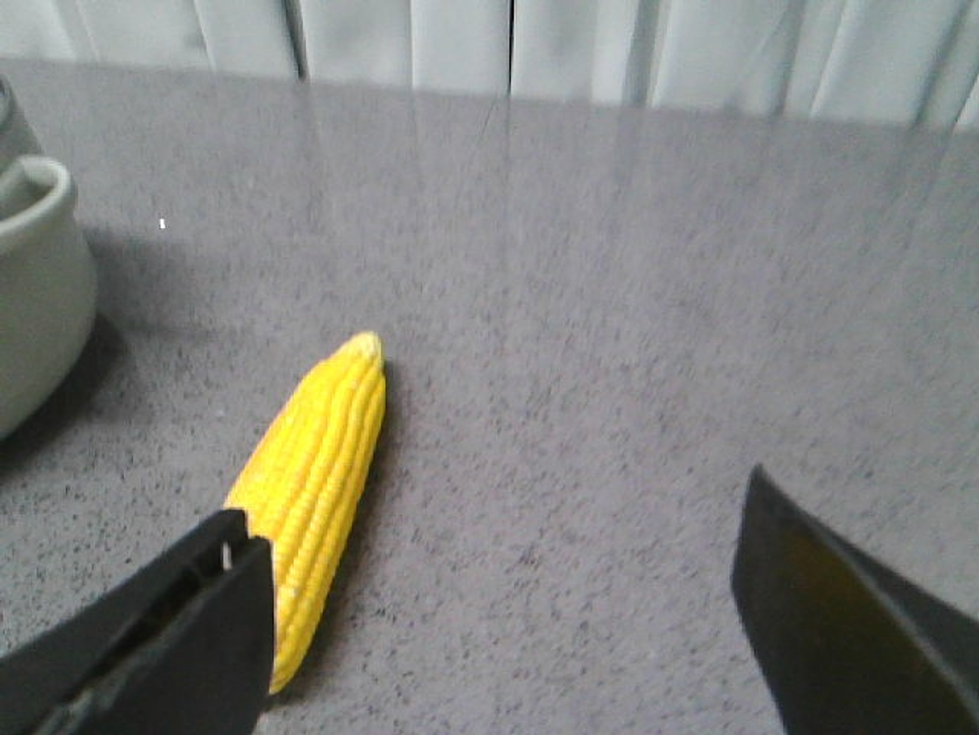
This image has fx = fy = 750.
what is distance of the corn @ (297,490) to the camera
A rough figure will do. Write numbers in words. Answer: eleven inches
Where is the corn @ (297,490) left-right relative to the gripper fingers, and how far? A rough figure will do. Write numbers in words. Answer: left three inches
